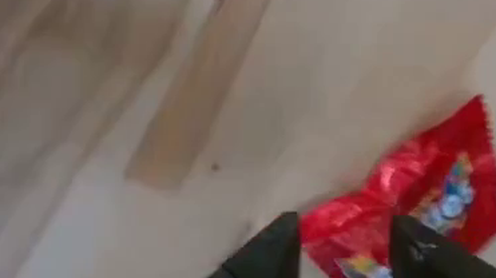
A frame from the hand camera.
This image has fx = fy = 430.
[INFO] the red candy packet sideways correction: right: 1.4 in
[INFO] forward distance from fingertips along the approach axis to the red candy packet: 2.1 in
